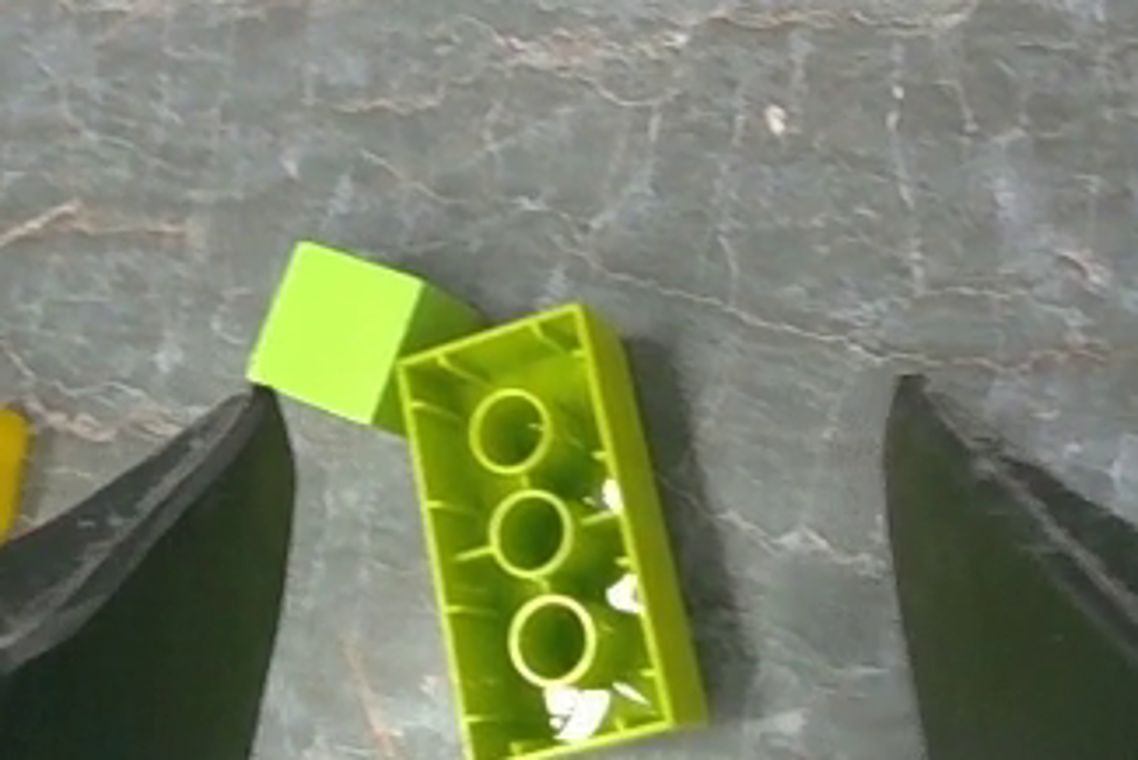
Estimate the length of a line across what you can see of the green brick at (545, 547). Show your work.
Real size ≈ 6.4 cm
Edge pixels: (496, 329), (591, 750)
Apparent size = sqrt((591 - 496)^2 + (750 - 329)^2) = 432 px
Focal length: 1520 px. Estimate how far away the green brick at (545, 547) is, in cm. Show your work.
Depth = focal length * real size / apparent size = 1520 * 6.4 / 432 = 22.5 cm
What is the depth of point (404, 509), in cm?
25.5
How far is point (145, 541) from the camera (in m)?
0.102
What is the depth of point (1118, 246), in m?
0.228
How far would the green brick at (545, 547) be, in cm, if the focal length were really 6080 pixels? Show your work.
Depth = focal length * real size / apparent size = 6080 * 6.4 / 432 = 90.1 cm
